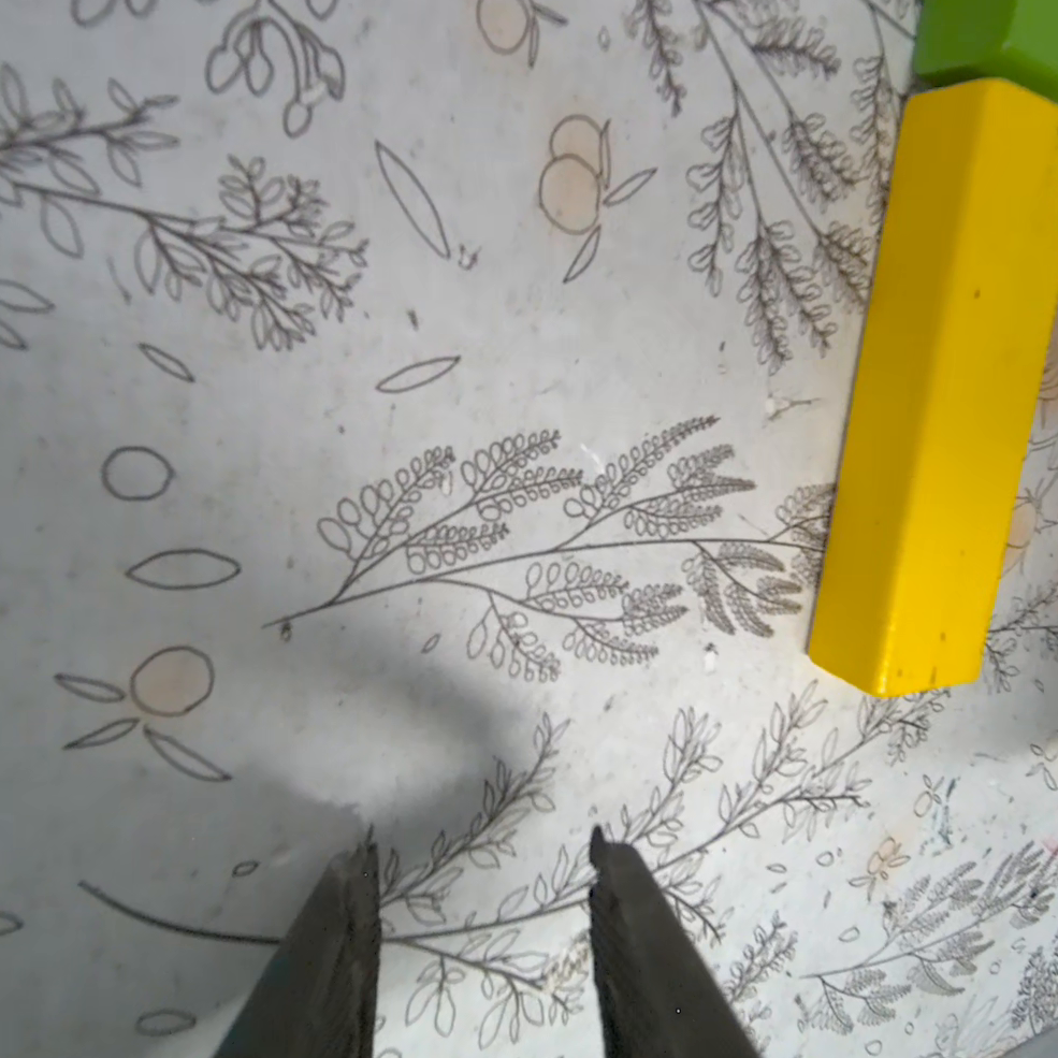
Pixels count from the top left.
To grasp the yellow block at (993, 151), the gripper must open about 0.03 meters.
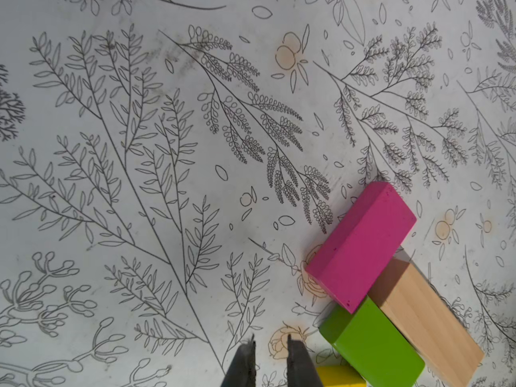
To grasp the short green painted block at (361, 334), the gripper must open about 0.03 meters.
